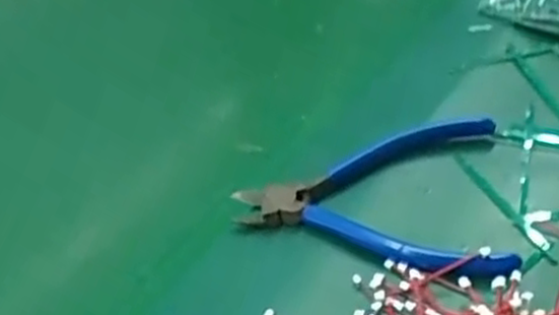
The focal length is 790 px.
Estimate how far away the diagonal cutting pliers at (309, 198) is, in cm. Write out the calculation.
Edge pixels: (232, 196), (521, 262)
True span across the line of sight ≈ 15.4 cm
Apparent span = sqrt((521 - 232)^2 + (262 - 196)^2) = 296 px
Distance = focal length * true span / apparent span = 790 * 15.4 / 296 = 41.1 cm
